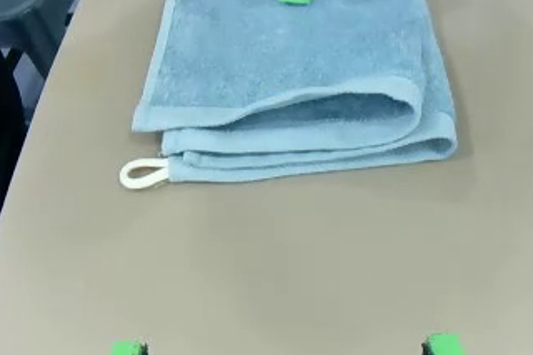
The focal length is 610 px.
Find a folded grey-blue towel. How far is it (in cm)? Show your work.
Pixel: (288, 72)
Edge pixels: (145, 78), (438, 45)
Apparent size = √((438 − 145)² + (78 − 45)²) = 295 px
Actual size ≈ 19.6 cm
Depth = focal length × actual size / apparent size = 610 × 19.6 / 295 = 40.5 cm
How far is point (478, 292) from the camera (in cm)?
30.7
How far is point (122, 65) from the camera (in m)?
0.413
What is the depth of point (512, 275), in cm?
31.0
